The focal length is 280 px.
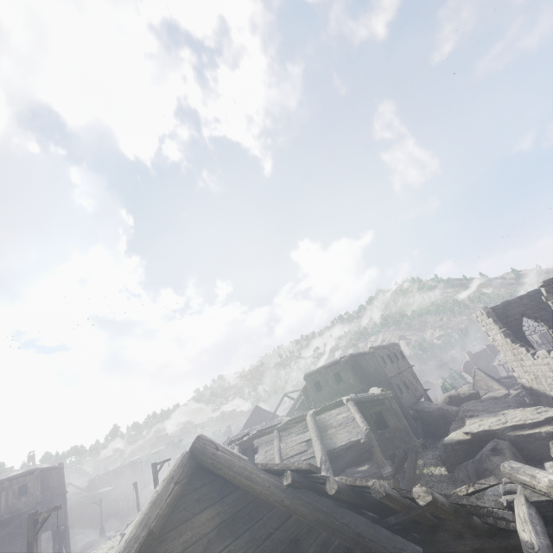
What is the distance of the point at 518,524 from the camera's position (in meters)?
4.87

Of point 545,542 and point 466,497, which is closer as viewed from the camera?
point 466,497

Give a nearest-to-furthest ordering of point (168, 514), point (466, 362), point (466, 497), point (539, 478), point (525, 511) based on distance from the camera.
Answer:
point (466, 497) < point (168, 514) < point (525, 511) < point (539, 478) < point (466, 362)

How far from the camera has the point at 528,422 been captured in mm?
14766

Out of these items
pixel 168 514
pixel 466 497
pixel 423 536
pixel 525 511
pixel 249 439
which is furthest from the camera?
pixel 249 439

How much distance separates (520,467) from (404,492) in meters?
3.61

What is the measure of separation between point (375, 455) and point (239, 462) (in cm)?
1074

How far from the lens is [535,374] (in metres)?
18.6

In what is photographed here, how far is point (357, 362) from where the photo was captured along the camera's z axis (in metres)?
27.0

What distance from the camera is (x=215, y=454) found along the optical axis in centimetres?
525

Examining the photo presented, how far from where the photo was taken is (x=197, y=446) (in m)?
5.34

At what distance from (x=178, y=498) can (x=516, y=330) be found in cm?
2643

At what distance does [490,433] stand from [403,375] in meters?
13.2

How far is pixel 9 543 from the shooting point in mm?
25531

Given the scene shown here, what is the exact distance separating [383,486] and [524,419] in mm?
17025

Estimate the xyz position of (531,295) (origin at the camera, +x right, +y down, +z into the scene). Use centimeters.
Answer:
(2043, 156, 2212)

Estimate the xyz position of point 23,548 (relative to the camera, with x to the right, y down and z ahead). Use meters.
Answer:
(-23.64, 25.41, 25.86)

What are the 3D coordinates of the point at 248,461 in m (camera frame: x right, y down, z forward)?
(-0.54, 3.55, 5.30)

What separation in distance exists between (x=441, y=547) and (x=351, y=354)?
21.7m

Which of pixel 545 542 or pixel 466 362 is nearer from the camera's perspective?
pixel 545 542

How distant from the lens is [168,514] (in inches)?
180

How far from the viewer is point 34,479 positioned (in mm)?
27203

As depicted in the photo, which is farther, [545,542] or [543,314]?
[543,314]
